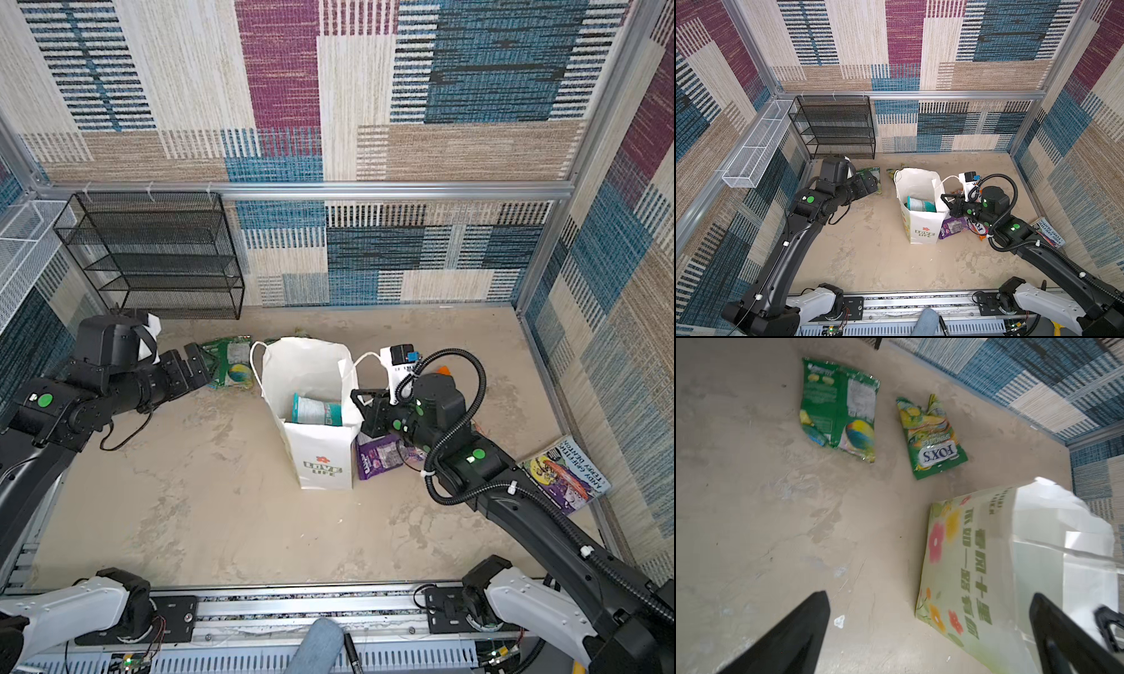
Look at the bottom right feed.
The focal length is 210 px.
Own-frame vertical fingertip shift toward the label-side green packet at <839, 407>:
Up
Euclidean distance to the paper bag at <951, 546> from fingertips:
19 cm
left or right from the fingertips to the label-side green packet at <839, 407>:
Left
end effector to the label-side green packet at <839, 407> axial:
32 cm
